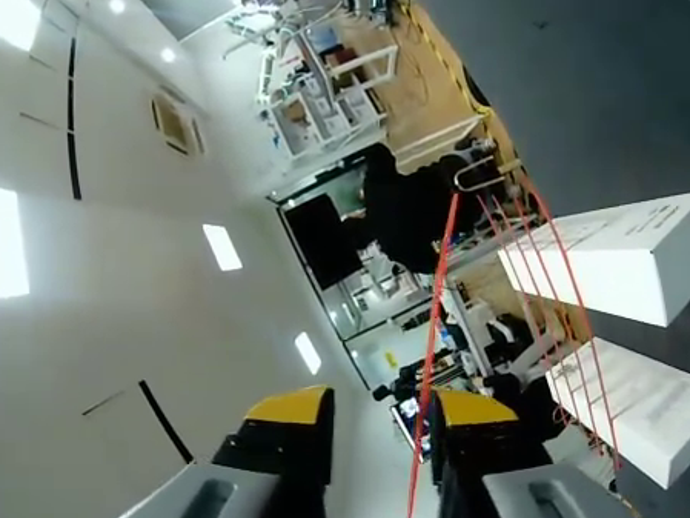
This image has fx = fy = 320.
Measured from the camera, the point at (155,269) is 8 feet away.
The point at (486,388) lies at roughly 6 feet from the camera.
Between the point at (211,85) and the point at (397,102), the lens is nearest to the point at (397,102).
From the point at (155,269) to the point at (369,358) it is 15 feet.
The point at (286,175) is at a depth of 16 feet.
